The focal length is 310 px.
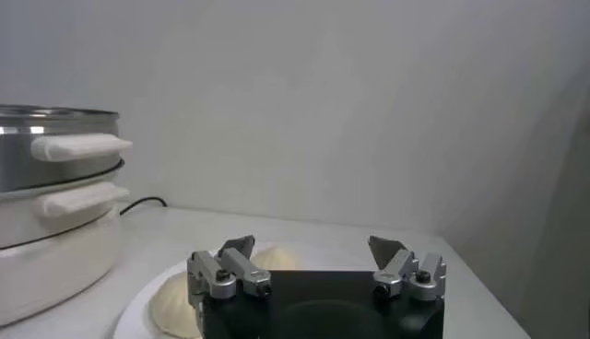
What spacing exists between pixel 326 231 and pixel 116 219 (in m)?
0.37

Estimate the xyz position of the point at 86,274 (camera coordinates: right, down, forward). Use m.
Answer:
(-0.260, 0.124, 0.371)

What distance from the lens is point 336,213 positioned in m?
0.66

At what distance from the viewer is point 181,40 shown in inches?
25.23

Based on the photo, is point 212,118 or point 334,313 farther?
point 212,118

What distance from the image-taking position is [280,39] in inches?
23.78

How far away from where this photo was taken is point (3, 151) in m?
0.28

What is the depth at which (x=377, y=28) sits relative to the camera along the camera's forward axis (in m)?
0.57

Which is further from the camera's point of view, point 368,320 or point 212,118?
point 212,118

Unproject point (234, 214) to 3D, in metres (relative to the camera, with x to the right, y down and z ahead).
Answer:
(-0.144, 0.092, 0.688)

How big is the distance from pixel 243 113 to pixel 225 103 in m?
0.05

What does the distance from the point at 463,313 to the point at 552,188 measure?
0.38m

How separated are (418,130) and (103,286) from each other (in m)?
0.58

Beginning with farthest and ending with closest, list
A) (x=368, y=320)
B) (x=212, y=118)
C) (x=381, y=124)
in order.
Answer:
(x=212, y=118), (x=381, y=124), (x=368, y=320)

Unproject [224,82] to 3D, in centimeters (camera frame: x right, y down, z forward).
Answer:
(-15.6, -19.1, 64.2)

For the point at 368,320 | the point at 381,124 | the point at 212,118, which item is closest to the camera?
the point at 368,320

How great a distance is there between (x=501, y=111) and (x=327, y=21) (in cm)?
36.7

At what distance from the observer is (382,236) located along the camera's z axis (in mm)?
611

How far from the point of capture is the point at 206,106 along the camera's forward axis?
25.87 inches

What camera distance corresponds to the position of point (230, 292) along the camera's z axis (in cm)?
14.5

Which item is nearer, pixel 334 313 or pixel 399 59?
pixel 334 313

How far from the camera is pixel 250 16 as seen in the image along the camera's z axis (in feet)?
2.00

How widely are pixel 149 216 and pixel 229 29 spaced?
0.42 m
